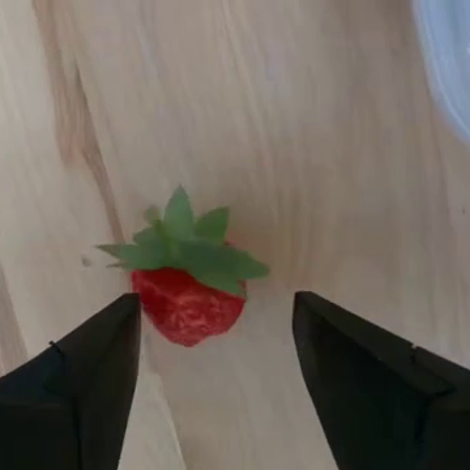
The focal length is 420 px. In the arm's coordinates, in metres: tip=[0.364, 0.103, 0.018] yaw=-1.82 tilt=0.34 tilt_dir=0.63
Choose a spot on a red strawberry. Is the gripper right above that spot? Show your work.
Red strawberry: pixel (189, 299)
Going straight down, the gripper lands at: (216, 308)
Offset right in the image ≈ -0.007 m
Offset up in the image ≈ 0.002 m
Image right, in the arm's axes = (cos(yaw), sin(yaw)) = (cos(-1.82), sin(-1.82)) = (-0.247, -0.969)
Image up, in the arm's axes = (-sin(yaw), cos(yaw)) = (0.969, -0.247)
Move = offset right × image right + offset up × image up = -0.007 × (-0.247, -0.969) + 0.002 × (0.969, -0.247) = (0.004, 0.006) m
New position = tip + move = (0.364, 0.103) + (0.004, 0.006) = (0.368, 0.109) m
Length of the move = √(0.004² + 0.006²) = 0.007 m
Lined up (within 0.02 m)? 0.007 < 0.02, so yes
